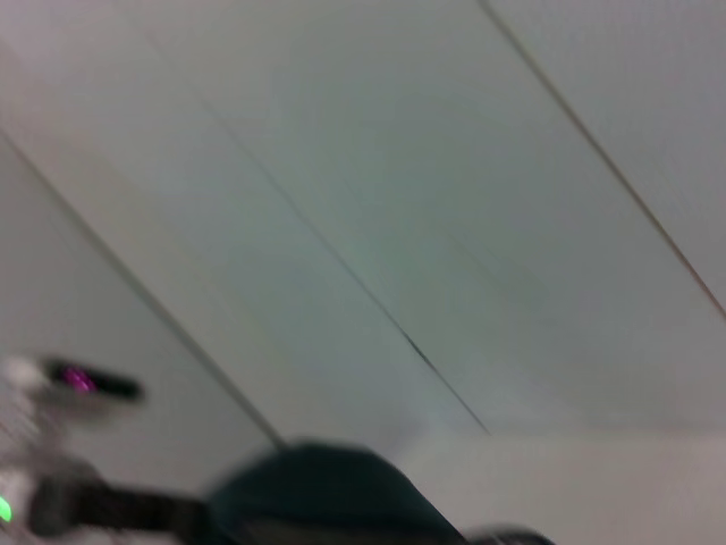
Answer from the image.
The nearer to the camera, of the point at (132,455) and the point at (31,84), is the point at (31,84).
